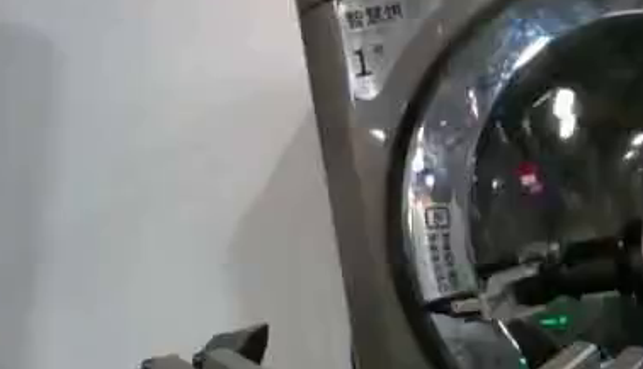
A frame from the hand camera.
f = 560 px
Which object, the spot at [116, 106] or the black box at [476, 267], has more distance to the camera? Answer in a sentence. I can't spot any black box.
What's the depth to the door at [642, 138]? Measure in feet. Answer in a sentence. The camera is separated from the door at [642, 138] by 2 ft.
